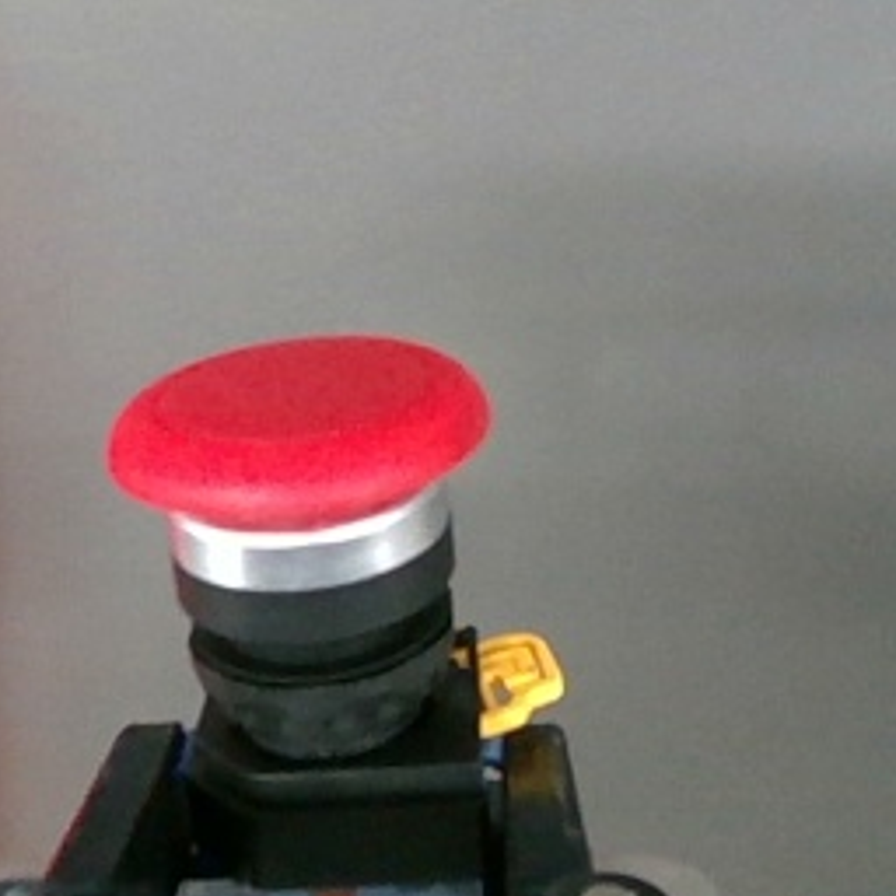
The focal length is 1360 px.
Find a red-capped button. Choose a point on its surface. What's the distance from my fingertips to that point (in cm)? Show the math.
Where the fingertips would meet: at (345, 860), depth ≈ 16.4 cm
Red-capped button: at (299, 435), depth ≈ 12.9 cm
Forward = object depth - fingertip depth = 12.9 - 16.4 = -3.5 cm
Right of the fingertips ≈ -0.2 cm
Down from the fingertips ≈ -5.4 cm
Straight-line distance = sqrt(forward^2 + right^2 + down^2) = sqrt((-3.5)^2 + (-0.2)^2 + (-5.4)^2) = 6.4 cm
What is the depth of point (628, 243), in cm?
32.5
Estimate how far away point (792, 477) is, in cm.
34.2
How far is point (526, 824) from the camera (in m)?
0.134
